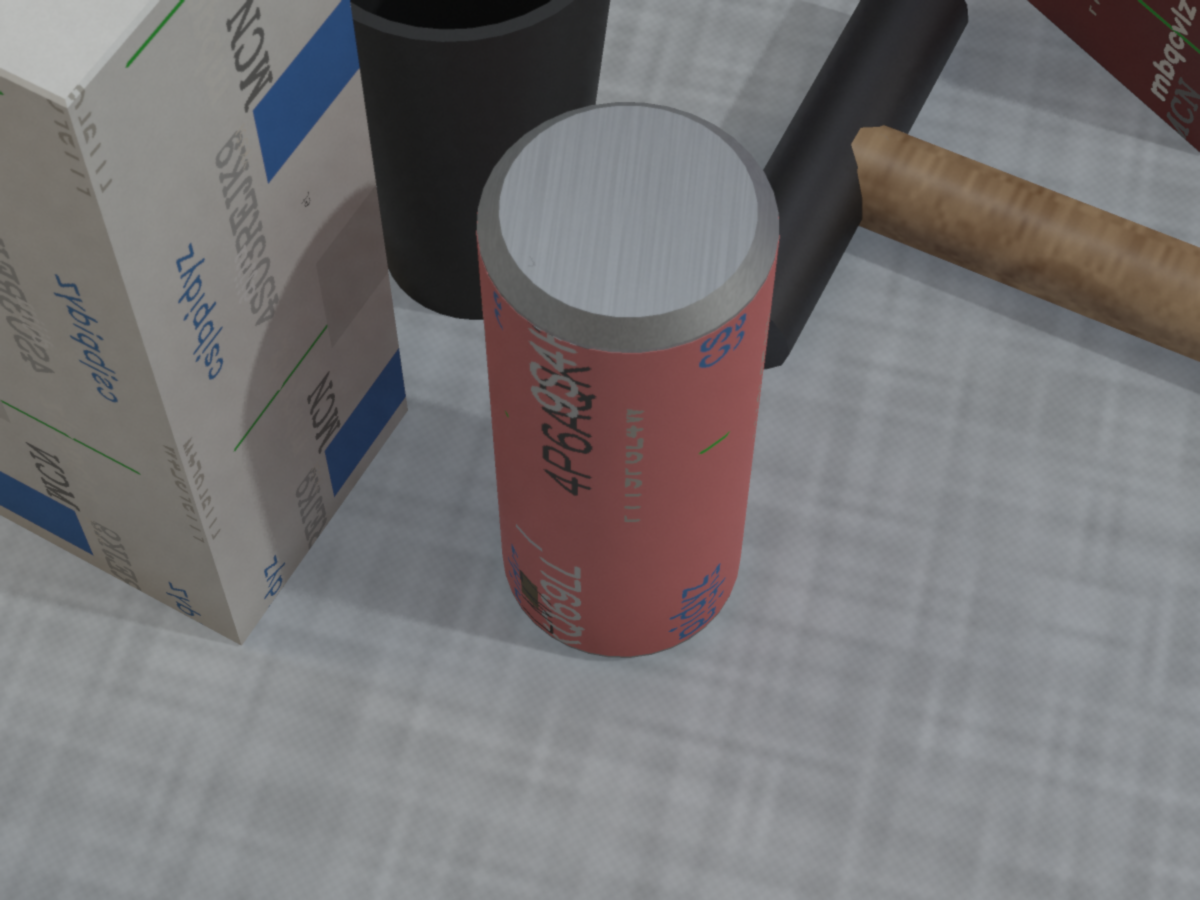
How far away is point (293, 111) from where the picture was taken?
1.329 ft

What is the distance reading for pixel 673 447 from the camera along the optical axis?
1.372 feet

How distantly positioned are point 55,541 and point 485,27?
6.26 inches

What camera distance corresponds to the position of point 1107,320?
0.531m

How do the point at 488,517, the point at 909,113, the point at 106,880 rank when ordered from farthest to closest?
the point at 909,113
the point at 488,517
the point at 106,880

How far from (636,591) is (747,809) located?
2.17 inches

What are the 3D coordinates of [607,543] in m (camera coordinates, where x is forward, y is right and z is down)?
(0.449, 0.001, 0.018)

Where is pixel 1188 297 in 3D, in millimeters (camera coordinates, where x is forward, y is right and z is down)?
(519, 134, -35)

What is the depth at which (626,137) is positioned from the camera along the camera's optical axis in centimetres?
40.3

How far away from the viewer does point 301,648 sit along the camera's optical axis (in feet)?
1.645

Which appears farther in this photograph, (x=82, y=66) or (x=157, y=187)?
(x=157, y=187)

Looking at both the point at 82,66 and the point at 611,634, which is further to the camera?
the point at 611,634

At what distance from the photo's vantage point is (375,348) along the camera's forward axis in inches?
19.43

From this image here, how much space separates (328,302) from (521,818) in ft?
0.382

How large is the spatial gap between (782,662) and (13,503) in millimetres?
173

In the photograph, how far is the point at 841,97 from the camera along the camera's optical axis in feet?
1.783

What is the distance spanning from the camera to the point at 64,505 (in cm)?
48.7

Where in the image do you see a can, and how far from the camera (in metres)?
(625, 368), 0.391 metres
